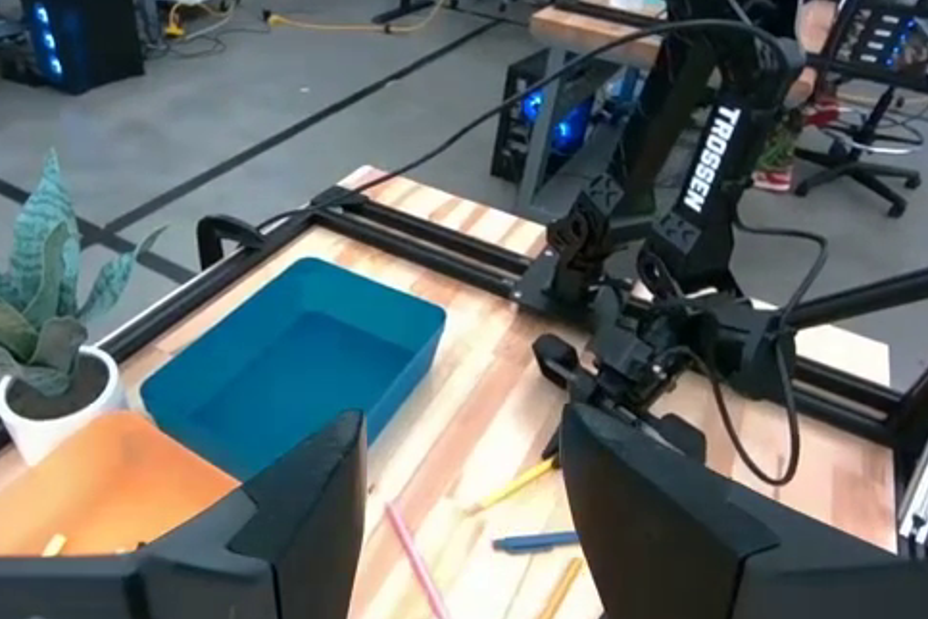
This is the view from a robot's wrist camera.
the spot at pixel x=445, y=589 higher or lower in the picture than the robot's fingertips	lower
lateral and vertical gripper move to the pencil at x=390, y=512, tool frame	2 cm left; 28 cm down
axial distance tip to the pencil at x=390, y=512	35 cm
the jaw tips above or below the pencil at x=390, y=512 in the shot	above
